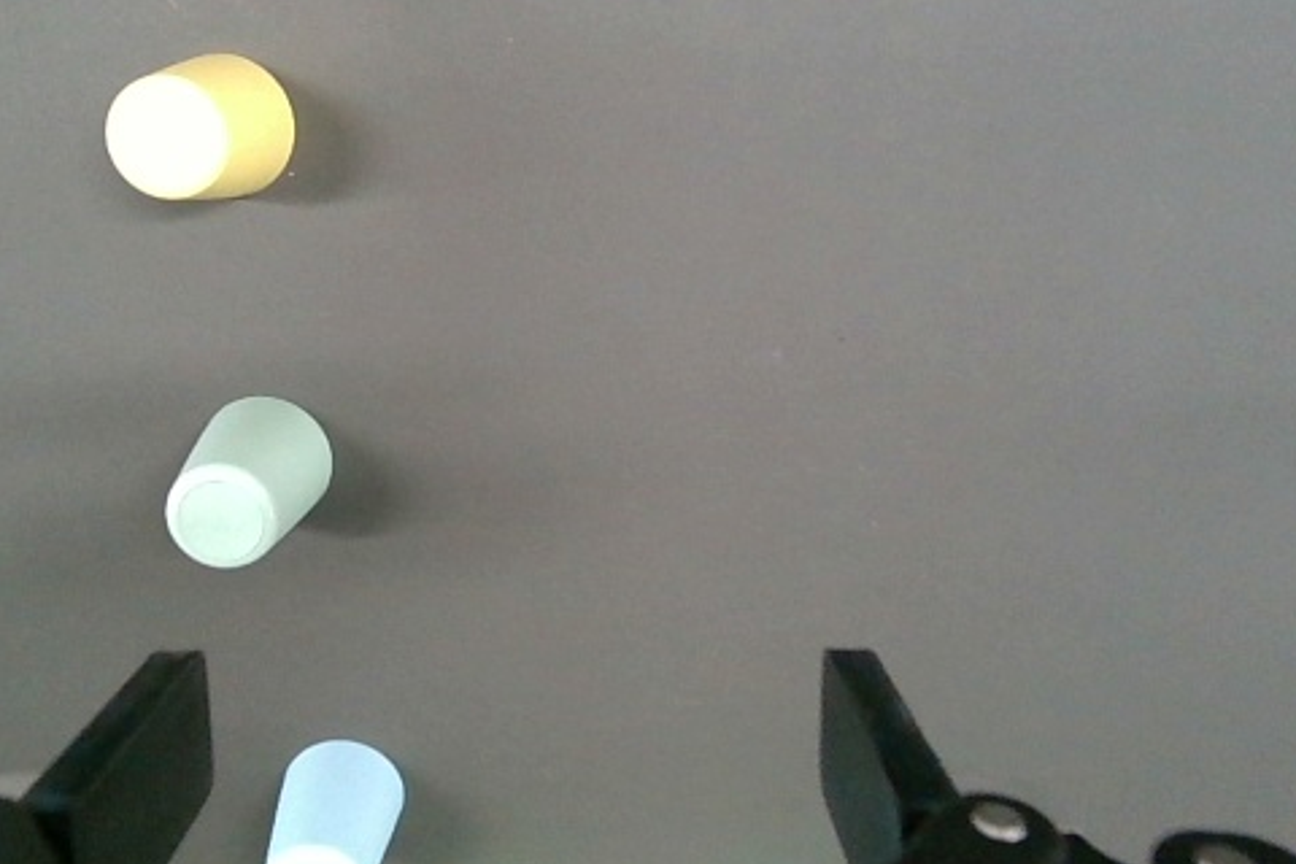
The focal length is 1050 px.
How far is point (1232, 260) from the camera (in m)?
0.580
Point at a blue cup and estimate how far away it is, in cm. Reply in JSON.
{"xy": [333, 835], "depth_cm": 57.8}
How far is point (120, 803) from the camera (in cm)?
12.4
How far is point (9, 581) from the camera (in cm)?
62.0
